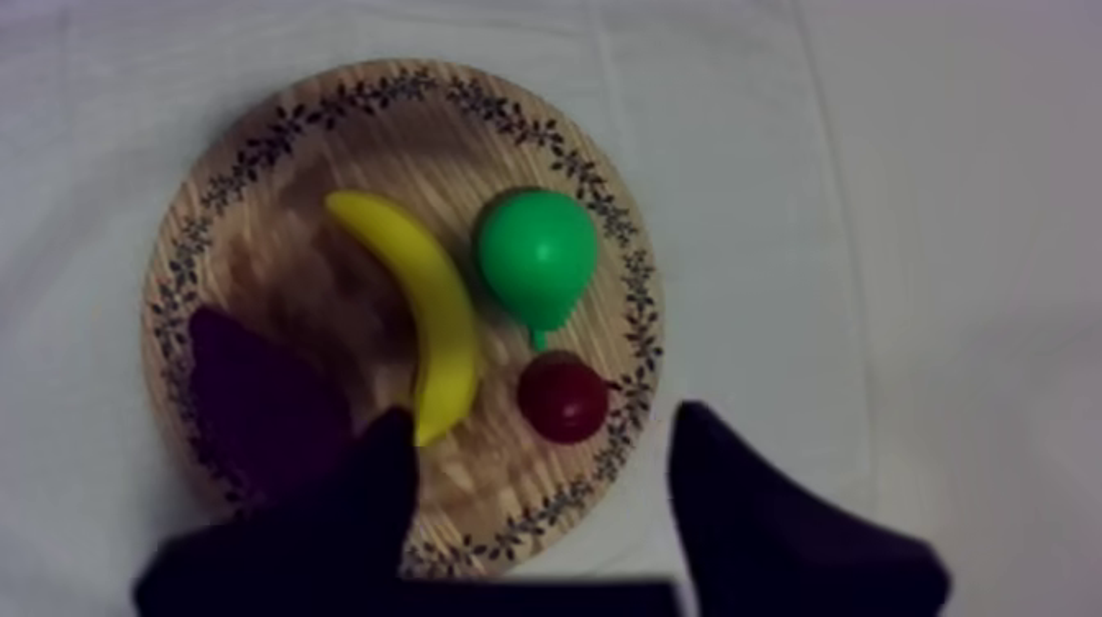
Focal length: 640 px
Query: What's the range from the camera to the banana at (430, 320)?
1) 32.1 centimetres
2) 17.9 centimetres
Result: 1
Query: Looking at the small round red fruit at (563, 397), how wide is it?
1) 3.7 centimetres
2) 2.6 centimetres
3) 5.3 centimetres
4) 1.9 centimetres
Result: 3
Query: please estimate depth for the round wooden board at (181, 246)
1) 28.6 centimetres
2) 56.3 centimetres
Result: 1
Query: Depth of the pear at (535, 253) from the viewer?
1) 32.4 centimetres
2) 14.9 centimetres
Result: 1
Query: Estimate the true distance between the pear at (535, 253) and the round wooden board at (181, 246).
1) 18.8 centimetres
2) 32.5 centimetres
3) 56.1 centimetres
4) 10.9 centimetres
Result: 1
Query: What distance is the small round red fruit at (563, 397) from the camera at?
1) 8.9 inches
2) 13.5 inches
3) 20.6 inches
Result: 2
